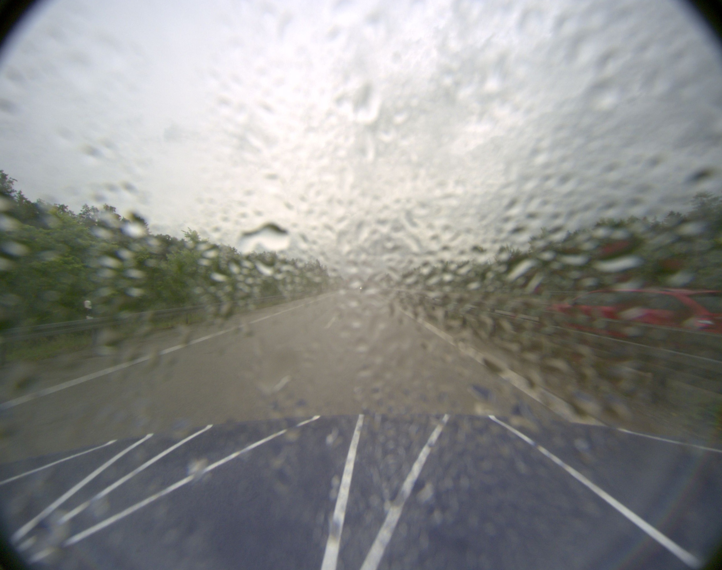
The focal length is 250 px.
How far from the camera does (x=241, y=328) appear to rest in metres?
10.5

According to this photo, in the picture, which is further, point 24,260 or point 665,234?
point 665,234

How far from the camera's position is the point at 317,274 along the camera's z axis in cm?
6201

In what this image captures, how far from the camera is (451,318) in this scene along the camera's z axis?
11.5 m

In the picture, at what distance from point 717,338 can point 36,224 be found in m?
66.1

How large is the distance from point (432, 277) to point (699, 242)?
5238 centimetres

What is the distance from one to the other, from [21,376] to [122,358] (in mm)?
1533

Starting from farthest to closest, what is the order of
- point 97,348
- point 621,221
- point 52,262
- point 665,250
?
1. point 621,221
2. point 665,250
3. point 52,262
4. point 97,348

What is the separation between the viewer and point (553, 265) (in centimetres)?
2583

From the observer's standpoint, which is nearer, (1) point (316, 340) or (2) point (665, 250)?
(1) point (316, 340)

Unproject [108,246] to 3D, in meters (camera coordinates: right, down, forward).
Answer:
(-11.34, -1.84, 11.32)

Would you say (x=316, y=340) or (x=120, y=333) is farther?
(x=120, y=333)

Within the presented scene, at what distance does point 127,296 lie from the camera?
11.4 metres

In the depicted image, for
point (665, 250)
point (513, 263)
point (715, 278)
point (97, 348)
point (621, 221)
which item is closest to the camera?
point (97, 348)

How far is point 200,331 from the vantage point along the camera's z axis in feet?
33.6

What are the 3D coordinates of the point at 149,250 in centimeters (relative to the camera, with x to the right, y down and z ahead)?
(-1109, -193, 1322)

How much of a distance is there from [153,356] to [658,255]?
89.0ft

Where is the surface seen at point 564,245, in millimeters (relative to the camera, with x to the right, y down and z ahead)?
(20349, -4289, 25507)

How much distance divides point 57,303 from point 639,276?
30.0 metres

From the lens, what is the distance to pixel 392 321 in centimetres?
1085

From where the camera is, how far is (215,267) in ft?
58.6

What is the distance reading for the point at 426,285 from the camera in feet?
244

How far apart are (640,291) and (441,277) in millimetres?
42638
